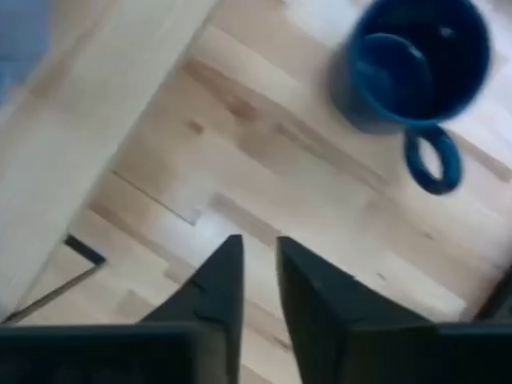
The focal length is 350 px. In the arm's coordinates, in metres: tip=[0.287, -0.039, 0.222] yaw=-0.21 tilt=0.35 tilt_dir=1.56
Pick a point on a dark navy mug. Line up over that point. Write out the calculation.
Dark navy mug: at (413, 64)
Where the gripper would land: (263, 206)
Error right in the image ≈ 0.142 m
Error up in the image ≈ 0.137 m
Image right, in the arm's axes = (cos(yaw), sin(yaw)) = (cos(-0.21), sin(-0.21)) = (0.978, -0.208)
Image up, in the arm's axes = (-sin(yaw), cos(yaw)) = (0.208, 0.978)
Move = error right × image right + error up × image up = 0.142 × (0.978, -0.208) + 0.137 × (0.208, 0.978) = (0.167, 0.104) m
Goal = tip + move = (0.287, -0.039) + (0.167, 0.104) = (0.454, 0.065) m
Length of the move = √(0.167² + 0.104²) = 0.197 m
Lined up already (within 0.02 m)? 0.197 ≥ 0.02, so no
